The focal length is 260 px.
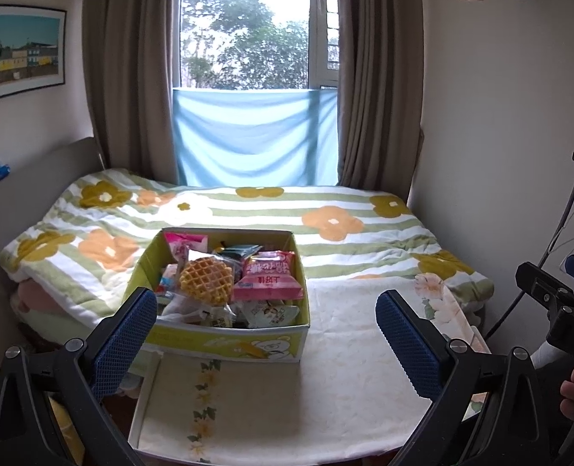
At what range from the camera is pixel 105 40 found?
1.005 m

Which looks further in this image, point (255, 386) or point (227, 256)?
point (227, 256)

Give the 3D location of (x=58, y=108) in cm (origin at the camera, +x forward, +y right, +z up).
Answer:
(93.2, -130.4, 70.3)

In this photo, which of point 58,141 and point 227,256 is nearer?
point 227,256

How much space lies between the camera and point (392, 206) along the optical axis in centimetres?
141.6

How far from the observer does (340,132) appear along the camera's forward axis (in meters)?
1.542

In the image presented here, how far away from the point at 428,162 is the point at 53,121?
7.456ft

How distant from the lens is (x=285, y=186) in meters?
1.577

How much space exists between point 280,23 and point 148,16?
89.5 centimetres

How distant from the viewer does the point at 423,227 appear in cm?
122.1

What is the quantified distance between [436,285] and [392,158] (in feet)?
3.952

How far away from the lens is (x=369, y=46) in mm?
1258

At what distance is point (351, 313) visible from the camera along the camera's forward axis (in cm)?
55.7

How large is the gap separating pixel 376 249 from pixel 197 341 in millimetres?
896

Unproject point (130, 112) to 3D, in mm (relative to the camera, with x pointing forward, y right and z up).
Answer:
(1316, -991, 762)

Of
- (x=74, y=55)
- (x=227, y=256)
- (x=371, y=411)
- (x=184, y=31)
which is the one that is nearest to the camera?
(x=371, y=411)

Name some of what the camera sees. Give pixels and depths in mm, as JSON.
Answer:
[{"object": "snack box", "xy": [225, 344], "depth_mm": 395}]

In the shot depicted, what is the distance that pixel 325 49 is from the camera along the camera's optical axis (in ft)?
4.718
